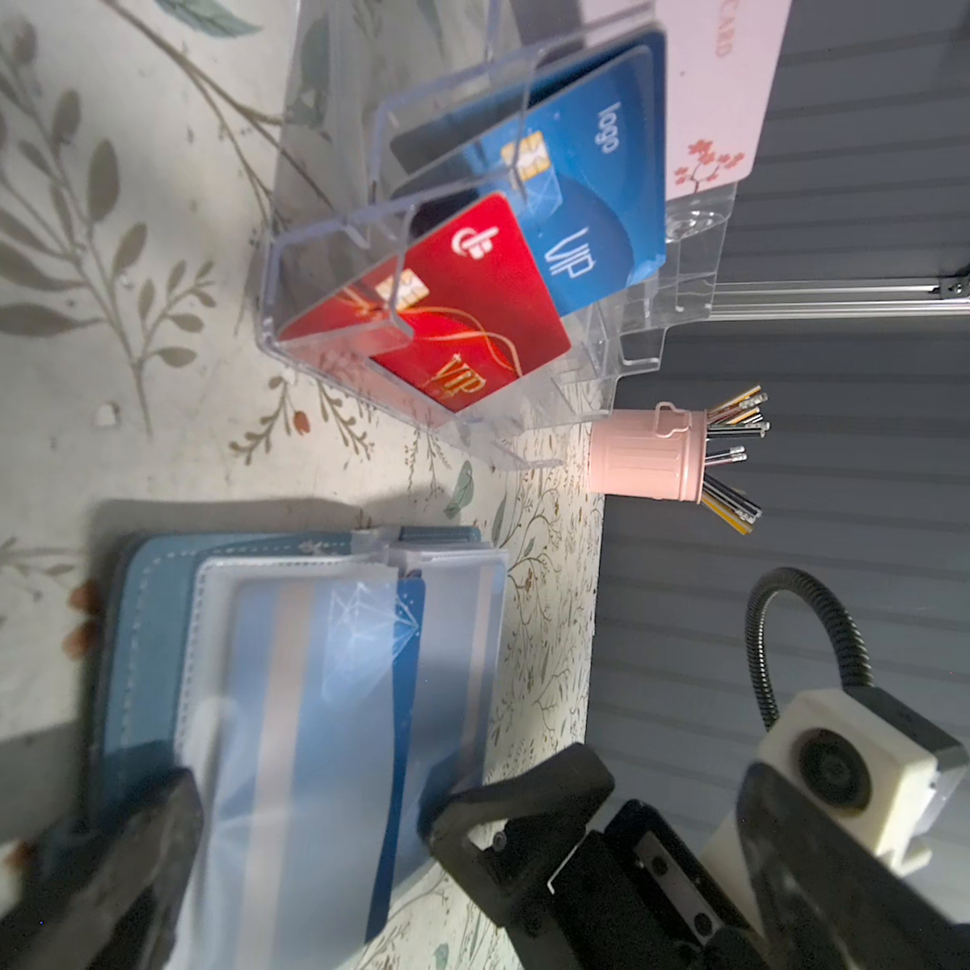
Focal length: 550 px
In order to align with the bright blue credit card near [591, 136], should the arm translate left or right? right
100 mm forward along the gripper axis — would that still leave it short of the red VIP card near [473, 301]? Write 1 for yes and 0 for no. 0
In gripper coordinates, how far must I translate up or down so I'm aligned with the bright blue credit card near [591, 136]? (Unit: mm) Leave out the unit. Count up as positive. 98
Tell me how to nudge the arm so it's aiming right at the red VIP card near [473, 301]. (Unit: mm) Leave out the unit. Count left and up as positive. [-3, 66]
